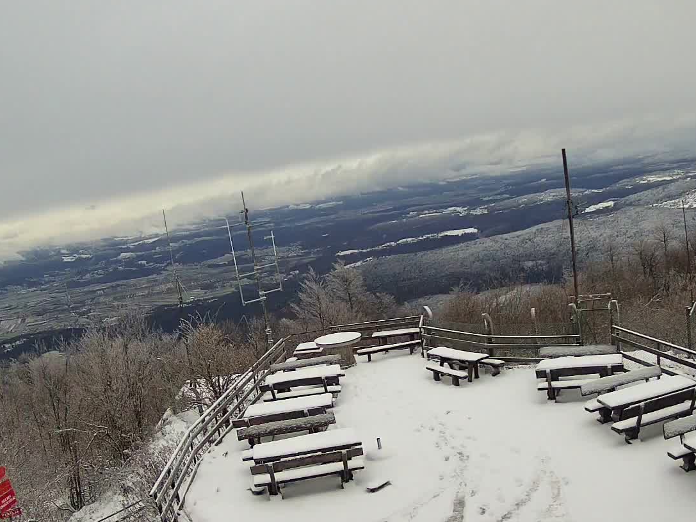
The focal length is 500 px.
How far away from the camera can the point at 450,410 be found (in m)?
12.0

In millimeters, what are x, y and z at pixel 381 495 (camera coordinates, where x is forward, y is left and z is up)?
(8757, -536, -3963)

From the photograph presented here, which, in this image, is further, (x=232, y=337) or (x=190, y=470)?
(x=232, y=337)

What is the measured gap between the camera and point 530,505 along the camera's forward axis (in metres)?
7.91

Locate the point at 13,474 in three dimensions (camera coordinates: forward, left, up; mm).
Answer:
(23558, 16031, -10135)

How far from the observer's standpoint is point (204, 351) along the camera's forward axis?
82.2 feet

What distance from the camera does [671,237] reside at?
6061 centimetres

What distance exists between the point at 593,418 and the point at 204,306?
70564mm

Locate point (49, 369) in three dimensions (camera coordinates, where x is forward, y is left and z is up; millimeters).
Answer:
(41315, 25336, -9072)

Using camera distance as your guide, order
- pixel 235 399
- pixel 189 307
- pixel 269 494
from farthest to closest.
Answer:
pixel 189 307 > pixel 235 399 > pixel 269 494

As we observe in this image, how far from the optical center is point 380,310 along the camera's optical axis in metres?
51.0

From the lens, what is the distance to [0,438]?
110 feet

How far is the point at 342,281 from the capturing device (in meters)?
49.2

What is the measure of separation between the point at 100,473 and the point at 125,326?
1705cm

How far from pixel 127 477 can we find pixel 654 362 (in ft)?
52.4

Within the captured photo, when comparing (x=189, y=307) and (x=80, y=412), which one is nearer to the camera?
(x=80, y=412)

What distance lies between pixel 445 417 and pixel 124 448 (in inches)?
997

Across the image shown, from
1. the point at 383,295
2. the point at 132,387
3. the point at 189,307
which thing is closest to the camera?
the point at 132,387

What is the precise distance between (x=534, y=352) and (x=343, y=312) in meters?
27.6

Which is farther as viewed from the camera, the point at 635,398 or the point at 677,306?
the point at 677,306

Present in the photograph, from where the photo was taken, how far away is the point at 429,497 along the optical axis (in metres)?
8.50

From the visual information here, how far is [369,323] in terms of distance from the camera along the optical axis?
1882cm

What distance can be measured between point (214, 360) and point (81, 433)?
48.6 ft
